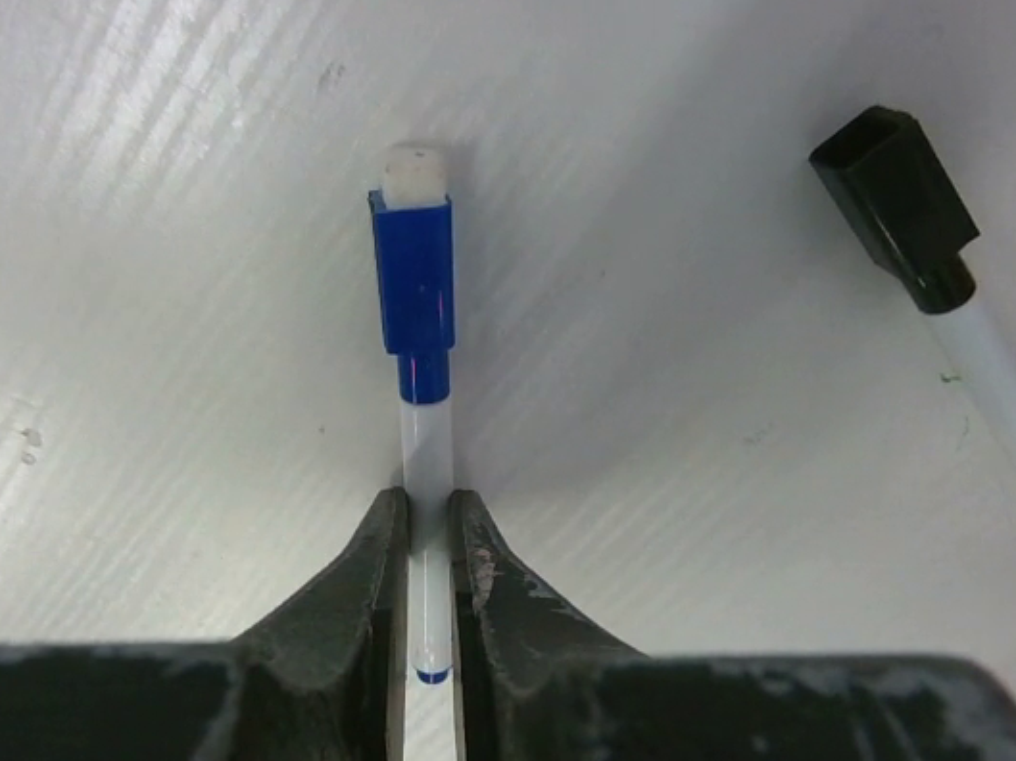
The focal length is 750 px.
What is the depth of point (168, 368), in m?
0.14
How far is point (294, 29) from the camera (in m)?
0.11
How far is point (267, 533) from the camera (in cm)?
15.5
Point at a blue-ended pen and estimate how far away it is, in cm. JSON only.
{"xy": [413, 231], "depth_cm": 11.1}
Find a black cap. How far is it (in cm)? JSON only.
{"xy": [882, 173], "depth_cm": 10.8}
